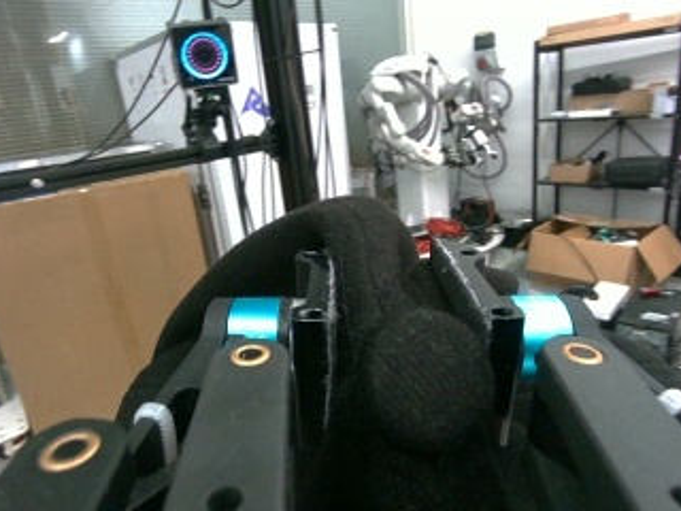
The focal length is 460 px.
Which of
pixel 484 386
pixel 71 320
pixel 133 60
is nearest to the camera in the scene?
pixel 484 386

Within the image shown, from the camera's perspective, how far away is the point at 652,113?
2.50m

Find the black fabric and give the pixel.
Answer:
(388, 352)

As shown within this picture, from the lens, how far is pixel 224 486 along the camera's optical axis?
4.8cm

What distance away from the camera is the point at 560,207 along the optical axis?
2.95 m

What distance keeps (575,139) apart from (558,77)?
398 mm

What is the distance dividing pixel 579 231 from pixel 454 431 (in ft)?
8.79

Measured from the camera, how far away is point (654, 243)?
84.96 inches

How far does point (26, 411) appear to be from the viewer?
1.58 metres

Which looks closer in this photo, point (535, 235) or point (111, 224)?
point (111, 224)

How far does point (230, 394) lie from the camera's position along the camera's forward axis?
0.202 feet

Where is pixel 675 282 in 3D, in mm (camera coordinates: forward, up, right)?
(2266, -131, 1645)

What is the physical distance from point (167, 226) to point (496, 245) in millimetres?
2135

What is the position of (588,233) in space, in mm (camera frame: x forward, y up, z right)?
(2415, 117, 1294)

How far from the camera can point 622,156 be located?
2766mm

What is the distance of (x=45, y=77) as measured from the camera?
6.726 ft

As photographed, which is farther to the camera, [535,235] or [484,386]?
[535,235]

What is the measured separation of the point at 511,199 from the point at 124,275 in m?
2.42
